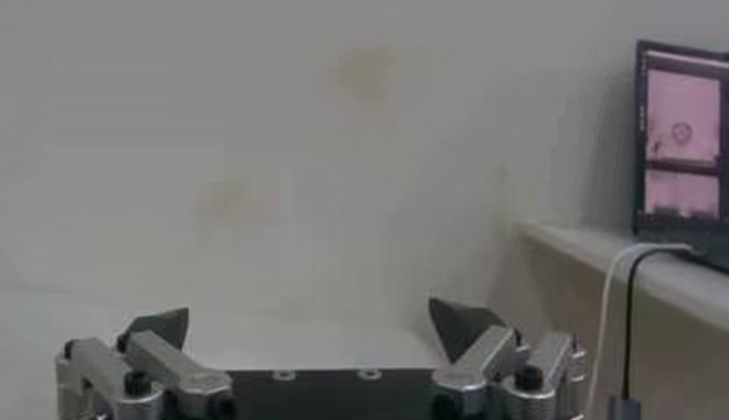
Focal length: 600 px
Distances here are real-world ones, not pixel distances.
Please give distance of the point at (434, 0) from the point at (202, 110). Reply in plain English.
The actual distance between the point at (434, 0) and the point at (202, 110) is close to 0.317 m.
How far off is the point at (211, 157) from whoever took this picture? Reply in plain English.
Measured from the camera, the point at (211, 157) is 0.709 m away.
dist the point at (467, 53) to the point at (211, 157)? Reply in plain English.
As the crow flies, the point at (467, 53) to the point at (211, 157) is 0.347 m.
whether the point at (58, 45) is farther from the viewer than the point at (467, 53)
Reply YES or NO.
NO
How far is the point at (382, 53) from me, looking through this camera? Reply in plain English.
The point at (382, 53) has a depth from the camera of 0.735 m.
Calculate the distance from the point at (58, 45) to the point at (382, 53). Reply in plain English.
From the point at (58, 45) to the point at (382, 53) it is 0.388 m.
